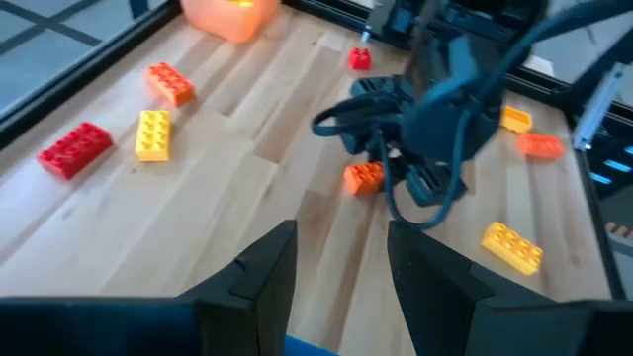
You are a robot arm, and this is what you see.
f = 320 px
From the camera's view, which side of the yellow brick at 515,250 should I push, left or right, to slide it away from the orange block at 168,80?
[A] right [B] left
[B]
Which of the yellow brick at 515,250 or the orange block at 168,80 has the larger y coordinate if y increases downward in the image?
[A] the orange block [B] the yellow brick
[B]
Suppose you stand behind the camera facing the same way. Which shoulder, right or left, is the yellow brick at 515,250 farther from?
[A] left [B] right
[A]
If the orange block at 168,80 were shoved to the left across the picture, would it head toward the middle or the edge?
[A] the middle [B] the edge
[B]
